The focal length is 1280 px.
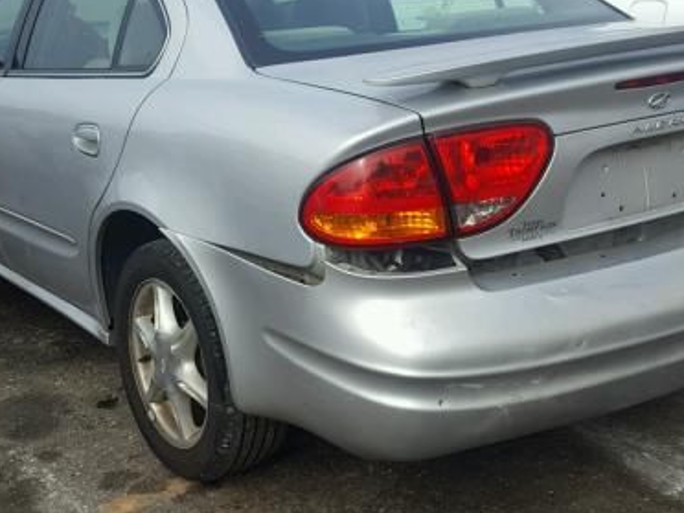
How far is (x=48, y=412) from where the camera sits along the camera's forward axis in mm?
4138

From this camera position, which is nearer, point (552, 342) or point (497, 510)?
point (552, 342)

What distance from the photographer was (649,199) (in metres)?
3.11

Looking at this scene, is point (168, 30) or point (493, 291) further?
point (168, 30)

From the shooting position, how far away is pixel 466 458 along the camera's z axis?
12.0 ft

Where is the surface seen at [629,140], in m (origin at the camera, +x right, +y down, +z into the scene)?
(0.68, -0.28, 3.03)

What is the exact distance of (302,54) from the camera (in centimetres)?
340

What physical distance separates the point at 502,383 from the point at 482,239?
322 millimetres

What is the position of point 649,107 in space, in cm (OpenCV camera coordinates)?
(74, -36, 305)

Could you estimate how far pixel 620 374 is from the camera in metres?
2.98

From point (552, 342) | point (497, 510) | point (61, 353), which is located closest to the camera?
point (552, 342)

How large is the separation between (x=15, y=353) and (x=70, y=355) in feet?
0.69

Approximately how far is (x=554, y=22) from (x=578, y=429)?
1221 mm

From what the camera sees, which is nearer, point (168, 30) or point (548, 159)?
point (548, 159)

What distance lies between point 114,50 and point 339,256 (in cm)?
134

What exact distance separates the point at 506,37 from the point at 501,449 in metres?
1.18

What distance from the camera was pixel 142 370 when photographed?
3657mm

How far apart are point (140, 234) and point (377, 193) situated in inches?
42.6

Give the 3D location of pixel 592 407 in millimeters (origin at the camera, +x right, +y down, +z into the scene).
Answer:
(587, 352, 2989)

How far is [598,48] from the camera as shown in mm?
2982

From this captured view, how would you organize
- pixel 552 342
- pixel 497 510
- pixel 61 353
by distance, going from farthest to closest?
1. pixel 61 353
2. pixel 497 510
3. pixel 552 342

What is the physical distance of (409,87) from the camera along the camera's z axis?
115 inches

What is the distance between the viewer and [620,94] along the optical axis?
2997 millimetres
